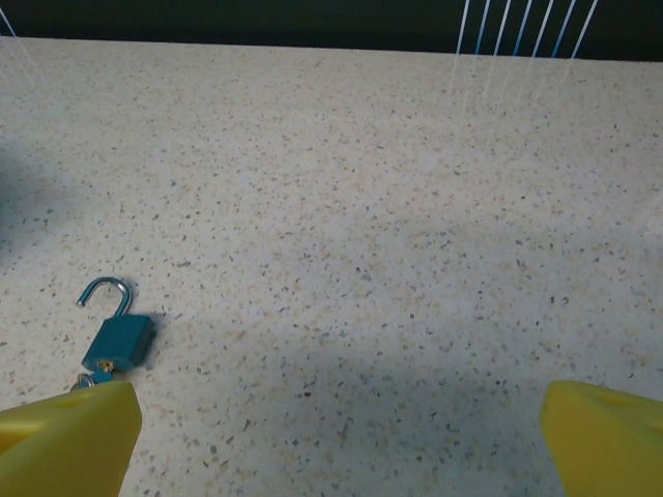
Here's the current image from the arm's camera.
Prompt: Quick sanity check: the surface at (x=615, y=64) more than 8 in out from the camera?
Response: Yep

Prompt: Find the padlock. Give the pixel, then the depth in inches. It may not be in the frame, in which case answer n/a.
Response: (x=117, y=340), 7.2 in

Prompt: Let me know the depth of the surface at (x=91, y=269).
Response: 8.9 in

